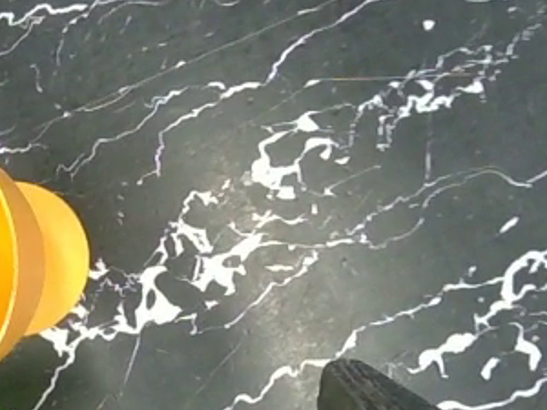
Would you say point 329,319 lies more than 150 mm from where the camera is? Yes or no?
Yes
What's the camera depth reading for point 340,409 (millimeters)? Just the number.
134
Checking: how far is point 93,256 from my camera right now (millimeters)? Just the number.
337
